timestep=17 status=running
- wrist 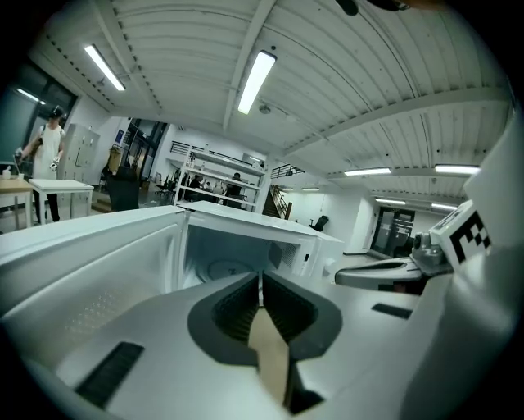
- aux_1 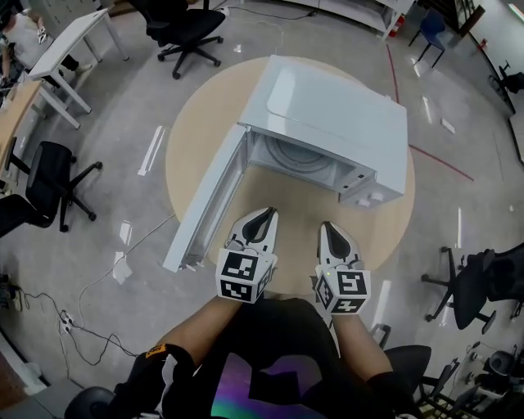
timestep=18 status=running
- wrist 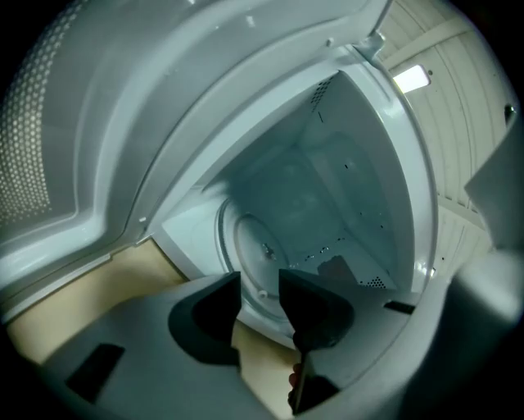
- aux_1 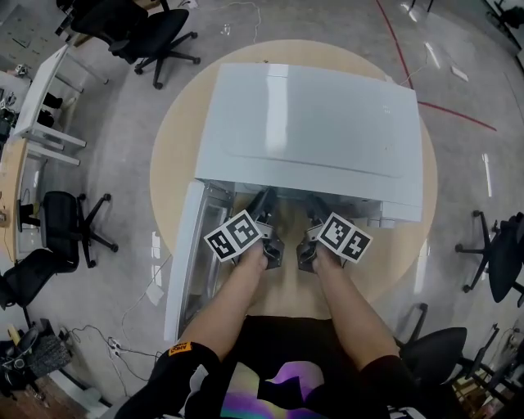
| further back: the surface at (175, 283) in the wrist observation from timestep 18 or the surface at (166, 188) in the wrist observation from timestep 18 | The surface at (175, 283) in the wrist observation from timestep 18 |
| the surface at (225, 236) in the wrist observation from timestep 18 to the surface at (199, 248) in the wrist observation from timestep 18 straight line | 0.05 m |
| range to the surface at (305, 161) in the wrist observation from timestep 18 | 0.26 m |
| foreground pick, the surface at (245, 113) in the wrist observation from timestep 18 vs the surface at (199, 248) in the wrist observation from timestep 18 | The surface at (245, 113) in the wrist observation from timestep 18 |
